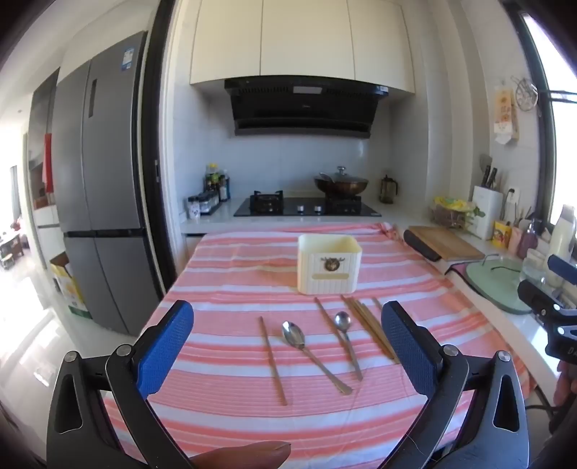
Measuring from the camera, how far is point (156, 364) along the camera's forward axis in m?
0.07

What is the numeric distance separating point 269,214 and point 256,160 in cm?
52.9

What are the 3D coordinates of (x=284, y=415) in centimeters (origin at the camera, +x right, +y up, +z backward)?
(-0.3, -26.9, -26.1)

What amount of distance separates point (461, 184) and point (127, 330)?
2.26m

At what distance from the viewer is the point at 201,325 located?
0.45m

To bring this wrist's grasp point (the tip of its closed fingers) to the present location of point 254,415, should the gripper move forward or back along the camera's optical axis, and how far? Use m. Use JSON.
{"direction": "forward", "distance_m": 0.129}

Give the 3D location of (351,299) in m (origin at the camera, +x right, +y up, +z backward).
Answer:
(0.166, -0.156, -0.539)

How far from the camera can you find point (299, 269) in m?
0.56

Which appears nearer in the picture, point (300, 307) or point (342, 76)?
point (300, 307)

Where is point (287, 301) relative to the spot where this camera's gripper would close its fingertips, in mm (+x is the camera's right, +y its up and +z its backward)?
(4, -123, -417)

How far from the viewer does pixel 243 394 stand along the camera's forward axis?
295 mm

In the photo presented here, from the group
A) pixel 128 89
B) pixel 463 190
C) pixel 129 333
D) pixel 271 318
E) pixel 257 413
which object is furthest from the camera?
pixel 129 333

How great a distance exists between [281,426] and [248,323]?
254 mm

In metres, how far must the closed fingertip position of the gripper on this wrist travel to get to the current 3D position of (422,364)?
0.09

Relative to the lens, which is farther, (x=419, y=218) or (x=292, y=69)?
(x=419, y=218)

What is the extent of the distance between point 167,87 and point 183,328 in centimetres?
101.1

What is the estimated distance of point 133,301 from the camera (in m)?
1.06

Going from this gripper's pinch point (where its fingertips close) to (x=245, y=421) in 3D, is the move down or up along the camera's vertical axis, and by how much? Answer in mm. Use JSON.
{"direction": "down", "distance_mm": 239}

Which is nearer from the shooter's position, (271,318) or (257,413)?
(257,413)

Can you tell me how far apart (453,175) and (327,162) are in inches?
32.68

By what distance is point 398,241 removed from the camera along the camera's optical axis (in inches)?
35.13

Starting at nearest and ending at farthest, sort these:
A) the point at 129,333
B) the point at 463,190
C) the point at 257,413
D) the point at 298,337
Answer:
the point at 257,413 < the point at 298,337 < the point at 463,190 < the point at 129,333

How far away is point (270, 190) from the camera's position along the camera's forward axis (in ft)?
4.93

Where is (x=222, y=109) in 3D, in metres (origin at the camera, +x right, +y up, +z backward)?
(-0.433, 0.876, -1.283)

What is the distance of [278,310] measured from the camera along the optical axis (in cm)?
51.5

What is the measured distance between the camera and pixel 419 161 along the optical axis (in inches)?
41.04

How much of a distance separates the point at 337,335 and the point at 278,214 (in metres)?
0.74
